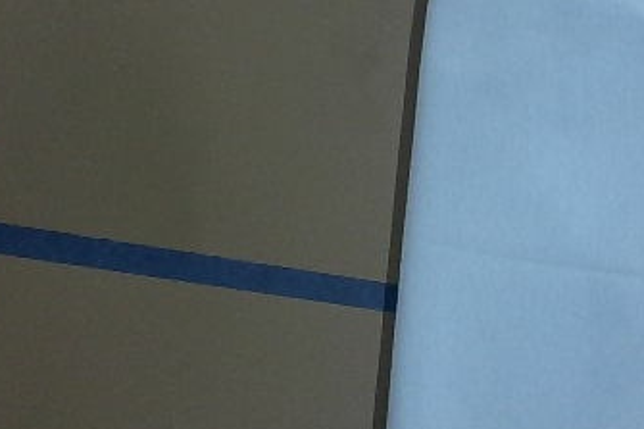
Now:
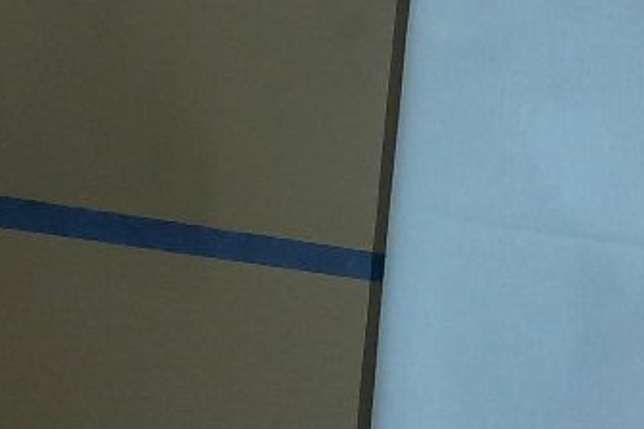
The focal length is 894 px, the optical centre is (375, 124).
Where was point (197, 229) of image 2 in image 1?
[215, 260]
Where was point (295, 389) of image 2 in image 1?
[310, 418]
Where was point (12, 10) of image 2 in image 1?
[37, 44]
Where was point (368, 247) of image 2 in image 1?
[381, 277]
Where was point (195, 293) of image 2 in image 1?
[213, 323]
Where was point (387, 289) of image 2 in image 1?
[400, 320]
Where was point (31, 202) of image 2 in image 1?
[55, 233]
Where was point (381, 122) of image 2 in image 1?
[395, 155]
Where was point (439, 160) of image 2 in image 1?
[451, 193]
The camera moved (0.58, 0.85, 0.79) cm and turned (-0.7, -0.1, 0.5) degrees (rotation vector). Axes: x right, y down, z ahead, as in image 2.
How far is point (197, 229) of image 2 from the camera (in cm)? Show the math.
In image 1: (215, 260)
Lens distortion: small
With the camera's turn undone = (215, 260) rotated by (0.7, 0.1, -0.5) degrees = (218, 250)
Shift in x = 218 - 197 = 21 px
Pixels from centre = 218 - 375 = -157 px
Depth = (focal length * move right - pixels from centre * move ahead) / shift = (894 * 0.58 - (-157) * 0.79) / 21 = (518.52 - (-124.03)) / 21 = 642.55 / 21 = 30.6 cm
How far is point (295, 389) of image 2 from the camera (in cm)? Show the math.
In image 1: (310, 418)
Lens distortion: small
With the camera's turn undone = (310, 418) rotated by (0.7, 0.1, -0.5) degrees = (314, 406)
Shift in x = 314 - 295 = 19 px
Pixels from centre = 314 - 375 = -61 px
Depth = (focal length * move right - pixels from centre * move ahead) / shift = (894 * 0.58 - (-61) * 0.79) / 19 = (518.52 - (-48.19)) / 19 = 566.71 / 19 = 29.8 cm
